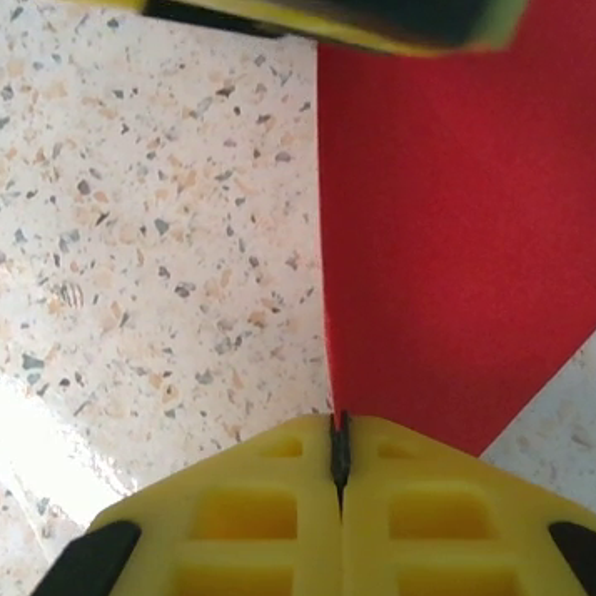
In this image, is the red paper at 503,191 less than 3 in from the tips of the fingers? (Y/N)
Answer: Y.
